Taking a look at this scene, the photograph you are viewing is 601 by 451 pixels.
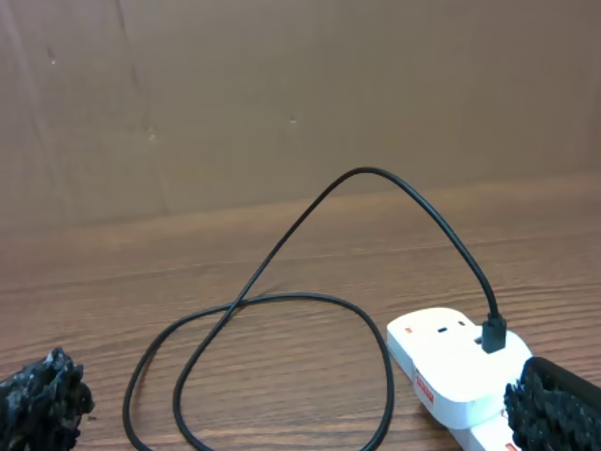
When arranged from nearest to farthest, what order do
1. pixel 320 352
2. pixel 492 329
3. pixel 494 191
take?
pixel 492 329 < pixel 320 352 < pixel 494 191

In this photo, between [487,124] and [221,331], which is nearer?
[221,331]

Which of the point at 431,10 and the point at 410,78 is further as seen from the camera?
the point at 410,78

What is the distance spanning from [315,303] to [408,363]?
0.13 meters

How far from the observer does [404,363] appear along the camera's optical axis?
33.8 cm

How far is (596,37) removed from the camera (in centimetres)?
57.3

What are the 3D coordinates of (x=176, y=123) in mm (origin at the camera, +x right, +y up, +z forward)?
(-168, 139, 599)

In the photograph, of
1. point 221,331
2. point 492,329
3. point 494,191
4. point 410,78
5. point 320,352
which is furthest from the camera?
point 494,191

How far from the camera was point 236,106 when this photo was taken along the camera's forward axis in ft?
1.95

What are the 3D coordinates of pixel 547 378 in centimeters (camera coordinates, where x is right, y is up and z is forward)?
(4.9, -3.0, 8.7)

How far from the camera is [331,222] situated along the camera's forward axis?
588 millimetres

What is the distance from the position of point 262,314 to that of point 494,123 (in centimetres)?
43.1

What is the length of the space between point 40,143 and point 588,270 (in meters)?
0.68

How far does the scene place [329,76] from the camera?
582 millimetres

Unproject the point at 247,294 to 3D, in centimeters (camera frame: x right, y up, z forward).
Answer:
(-5.4, -7.1, 45.8)

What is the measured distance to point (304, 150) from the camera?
62.3 centimetres

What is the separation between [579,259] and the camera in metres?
0.46

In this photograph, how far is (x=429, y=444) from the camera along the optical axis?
0.949 feet

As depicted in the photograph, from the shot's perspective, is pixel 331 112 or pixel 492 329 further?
pixel 331 112

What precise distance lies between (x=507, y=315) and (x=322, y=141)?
33.8 centimetres

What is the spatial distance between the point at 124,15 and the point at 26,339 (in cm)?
38.8

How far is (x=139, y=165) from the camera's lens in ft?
2.04

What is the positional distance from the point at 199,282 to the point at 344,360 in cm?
19.7
